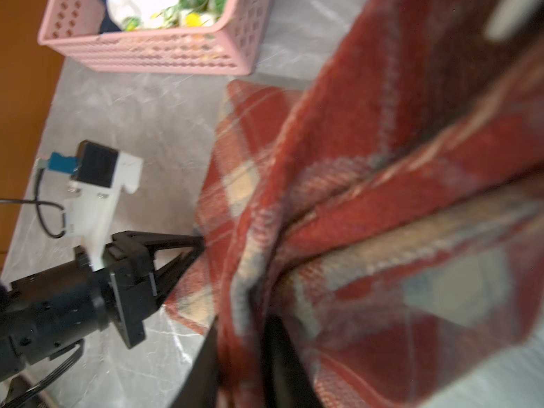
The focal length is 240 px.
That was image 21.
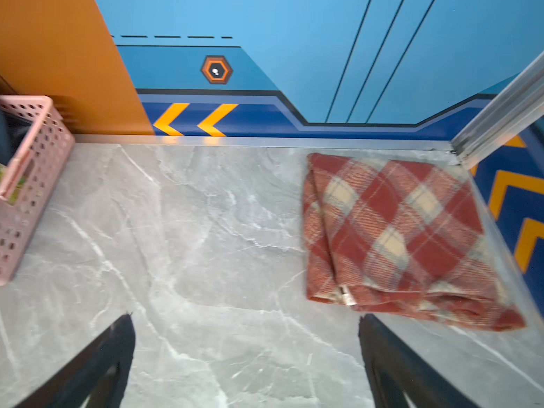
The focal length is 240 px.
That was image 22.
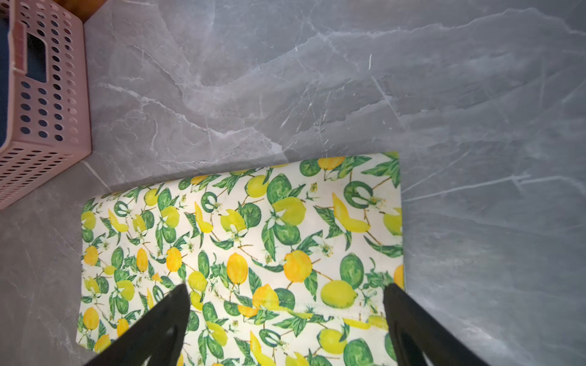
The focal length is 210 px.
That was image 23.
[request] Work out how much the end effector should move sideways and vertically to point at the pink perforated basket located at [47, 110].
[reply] 0.315 meters to the left and 0.038 meters up
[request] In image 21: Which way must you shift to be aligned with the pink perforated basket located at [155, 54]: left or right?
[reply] left
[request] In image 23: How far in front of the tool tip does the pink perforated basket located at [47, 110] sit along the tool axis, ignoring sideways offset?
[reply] about 0.224 meters
